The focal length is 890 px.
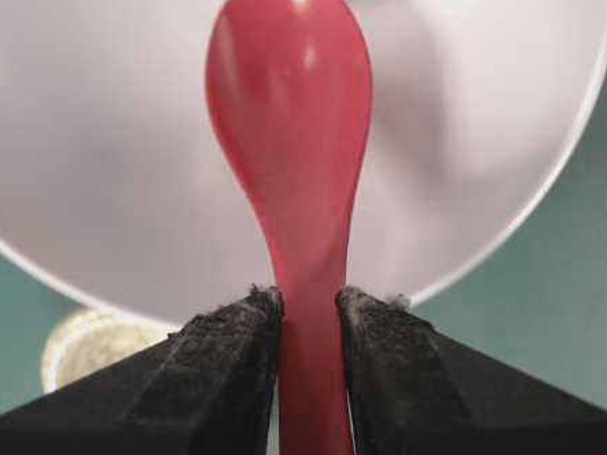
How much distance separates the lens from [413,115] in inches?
8.38

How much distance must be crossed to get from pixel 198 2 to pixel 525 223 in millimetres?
111

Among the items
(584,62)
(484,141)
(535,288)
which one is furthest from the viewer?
(535,288)

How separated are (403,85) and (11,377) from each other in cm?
18.7

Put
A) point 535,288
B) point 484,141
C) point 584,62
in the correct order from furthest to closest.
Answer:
1. point 535,288
2. point 484,141
3. point 584,62

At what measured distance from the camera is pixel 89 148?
0.22 m

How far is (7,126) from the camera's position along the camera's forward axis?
0.21 m

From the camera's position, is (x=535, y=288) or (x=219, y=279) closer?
(x=219, y=279)

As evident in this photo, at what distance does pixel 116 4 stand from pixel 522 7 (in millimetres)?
99

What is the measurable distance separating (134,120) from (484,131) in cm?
8.8

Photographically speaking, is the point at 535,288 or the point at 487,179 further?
the point at 535,288

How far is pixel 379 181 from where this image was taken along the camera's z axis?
0.21 meters

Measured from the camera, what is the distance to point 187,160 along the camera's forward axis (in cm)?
22.7

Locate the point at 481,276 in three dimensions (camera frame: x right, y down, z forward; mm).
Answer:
(54, 15, 269)

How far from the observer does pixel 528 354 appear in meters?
0.28

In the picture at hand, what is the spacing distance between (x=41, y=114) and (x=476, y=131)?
103 mm

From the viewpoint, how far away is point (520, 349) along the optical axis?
0.920 ft

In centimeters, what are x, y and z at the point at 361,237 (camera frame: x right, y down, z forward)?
(1.4, 0.2, 21.0)

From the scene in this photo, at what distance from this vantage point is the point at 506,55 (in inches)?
7.54

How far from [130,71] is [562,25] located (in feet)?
0.35

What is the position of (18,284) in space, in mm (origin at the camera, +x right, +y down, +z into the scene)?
(-95, 19, 296)

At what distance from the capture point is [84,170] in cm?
21.8

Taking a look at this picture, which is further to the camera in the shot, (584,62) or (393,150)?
(393,150)
